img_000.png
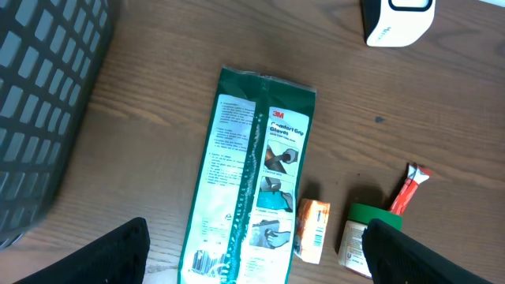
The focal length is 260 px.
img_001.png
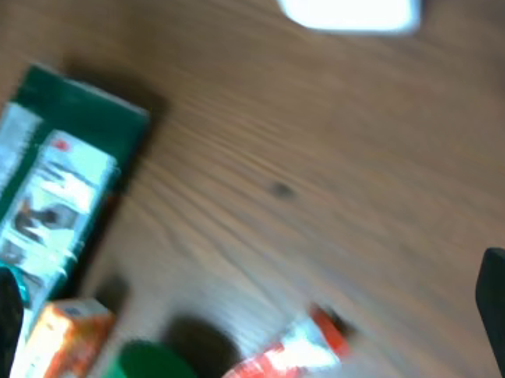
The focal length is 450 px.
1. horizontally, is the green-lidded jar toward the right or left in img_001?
Left
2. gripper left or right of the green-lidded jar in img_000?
Left
